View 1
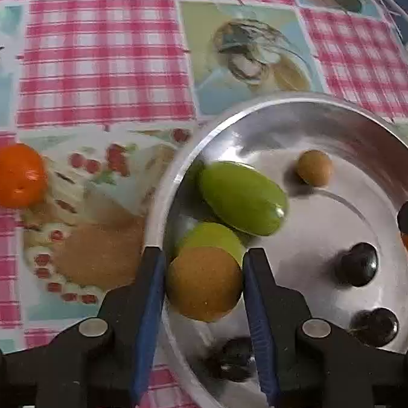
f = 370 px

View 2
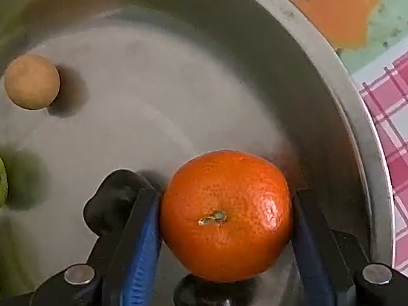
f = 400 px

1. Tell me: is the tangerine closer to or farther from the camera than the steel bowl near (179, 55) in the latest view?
Closer.
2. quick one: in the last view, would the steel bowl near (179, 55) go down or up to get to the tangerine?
Down.
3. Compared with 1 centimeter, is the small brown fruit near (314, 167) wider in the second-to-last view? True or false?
True.
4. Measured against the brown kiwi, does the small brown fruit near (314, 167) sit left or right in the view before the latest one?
Right.
